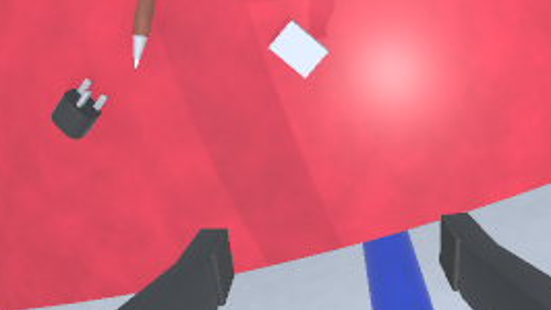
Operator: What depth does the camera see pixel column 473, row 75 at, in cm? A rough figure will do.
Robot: 38 centimetres
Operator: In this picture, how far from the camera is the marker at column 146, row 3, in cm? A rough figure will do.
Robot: 37 centimetres
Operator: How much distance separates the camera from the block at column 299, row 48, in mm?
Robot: 373 millimetres
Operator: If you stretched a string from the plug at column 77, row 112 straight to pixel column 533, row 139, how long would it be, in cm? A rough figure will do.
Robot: 42 centimetres
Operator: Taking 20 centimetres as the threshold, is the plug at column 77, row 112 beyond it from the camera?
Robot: Yes
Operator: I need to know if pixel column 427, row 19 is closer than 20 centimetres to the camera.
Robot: No
